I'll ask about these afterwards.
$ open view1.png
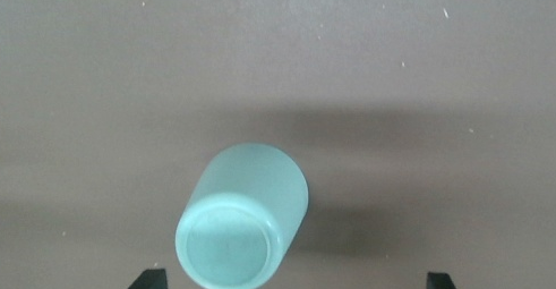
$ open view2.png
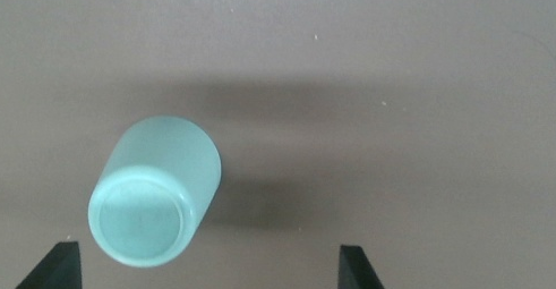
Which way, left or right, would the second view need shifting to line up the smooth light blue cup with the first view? Right.
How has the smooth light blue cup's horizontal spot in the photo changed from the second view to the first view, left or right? Right.
